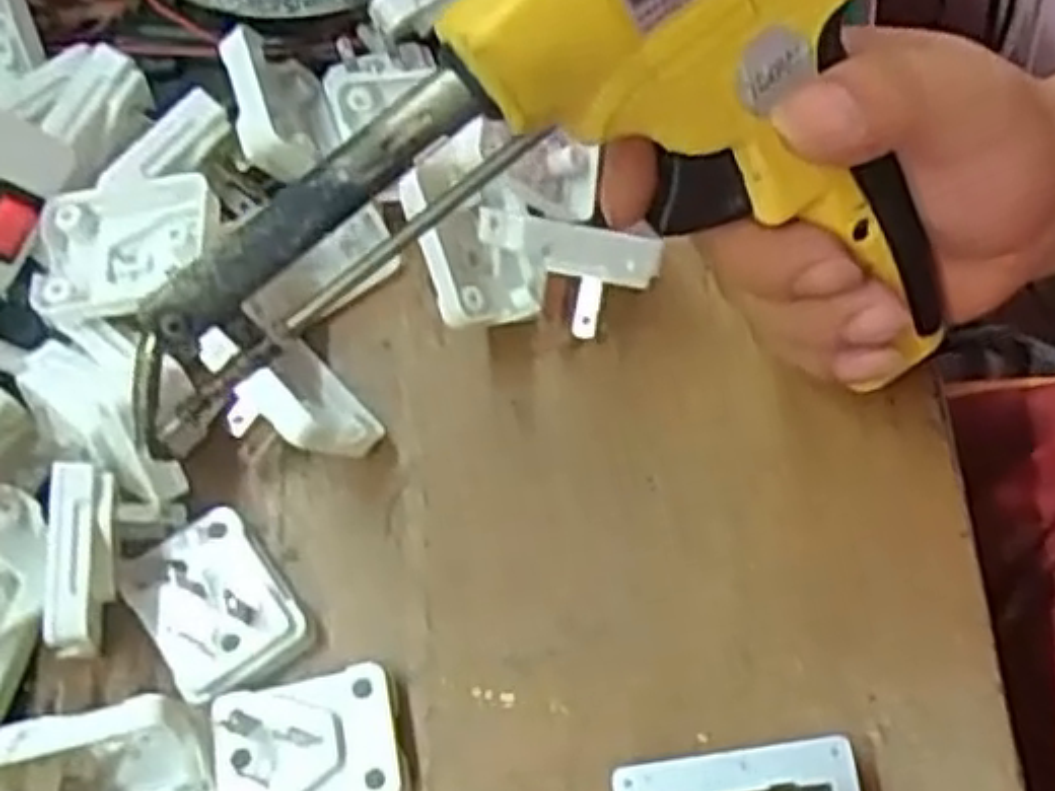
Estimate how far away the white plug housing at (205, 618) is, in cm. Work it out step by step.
Edges: (173, 532), (264, 681)
True size ≈ 4.7 cm
Size in the image = √((264 − 173)² + (681 − 532)²) = 175 px
Focal length ≈ 1240 px
Distance = focal length × true size / size in the image = 1240 × 4.7 / 175 = 33.3 cm
